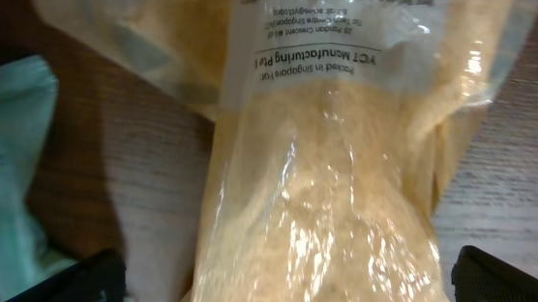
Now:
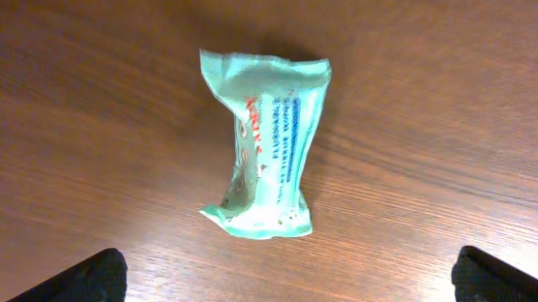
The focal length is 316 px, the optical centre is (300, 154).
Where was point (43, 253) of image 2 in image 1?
out of view
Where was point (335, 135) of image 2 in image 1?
[110, 183]
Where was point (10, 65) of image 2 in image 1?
out of view
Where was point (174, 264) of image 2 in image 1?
out of view
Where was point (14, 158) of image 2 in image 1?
out of view
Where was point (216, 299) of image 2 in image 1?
out of view
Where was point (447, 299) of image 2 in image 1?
on the gripper
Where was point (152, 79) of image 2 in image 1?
out of view
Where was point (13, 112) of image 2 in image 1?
out of view
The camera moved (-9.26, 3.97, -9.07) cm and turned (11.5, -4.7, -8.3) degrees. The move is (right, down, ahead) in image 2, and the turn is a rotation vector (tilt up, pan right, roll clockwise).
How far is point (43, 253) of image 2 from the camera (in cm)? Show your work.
Match in image 1: out of view, so can't triangulate
Estimated depth ≈ 26.2 cm
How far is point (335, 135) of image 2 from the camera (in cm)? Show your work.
Match in image 1: (110, 183)
Lens distortion: small
Corrected for the turn = (110, 183) rotated by (-11.5, 4.7, 8.3) degrees = (132, 220)
Disparity in x = 132 − 335 = -203 px
Pixels from centre = 132 − 300 = -168 px
Depth = (focal length × move right − pixels from centre × move ahead) ÷ disparity = (316 × (-9.26) − (-168) × (-9.07)) ÷ (-203) = (-2926.16 − 1523.76) ÷ (-203) = -4449.92 ÷ (-203) = 21.9 cm
